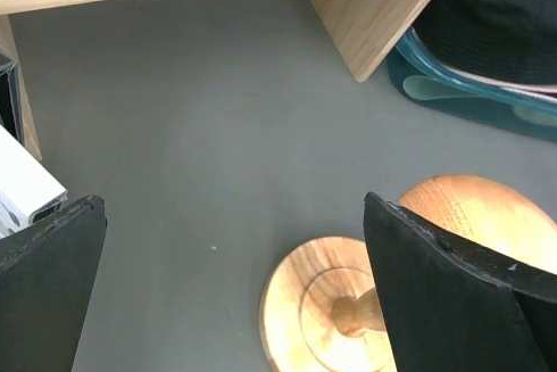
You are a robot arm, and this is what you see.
Q1. To get farther from the black brim at <470, 44>, which way should the gripper slide sideways in the camera's view, right or left?
A1. Left

Q2. If a rail moved the gripper sideways until it reached the black hat at <505, 21>, would it carry the gripper right or left in the camera image?
A2. Right

Q3. Suppose the picture is rotated 270 degrees clockwise. Is the black brim at <470, 44> then in the top or bottom half?
A3. Top

